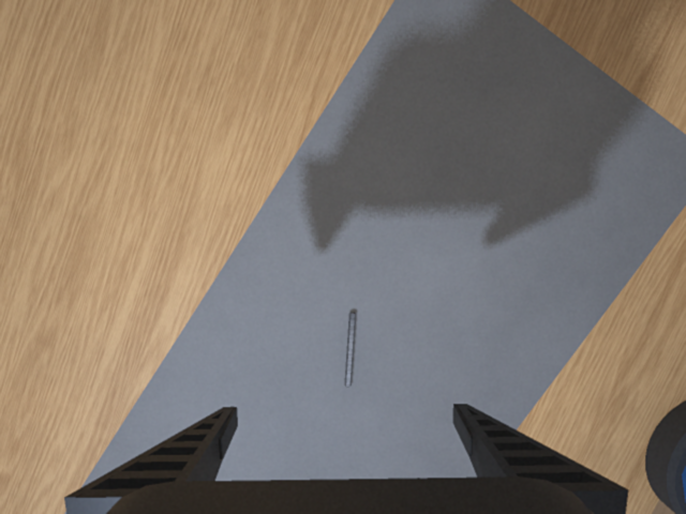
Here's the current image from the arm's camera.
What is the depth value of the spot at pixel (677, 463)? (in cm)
24.7 centimeters
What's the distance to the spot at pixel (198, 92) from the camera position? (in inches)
9.2 inches
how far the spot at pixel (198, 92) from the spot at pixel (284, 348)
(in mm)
161 millimeters
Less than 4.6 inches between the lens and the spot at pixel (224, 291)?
no
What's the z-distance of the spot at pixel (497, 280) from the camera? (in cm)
25.0 centimeters
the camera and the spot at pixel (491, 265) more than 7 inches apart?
yes
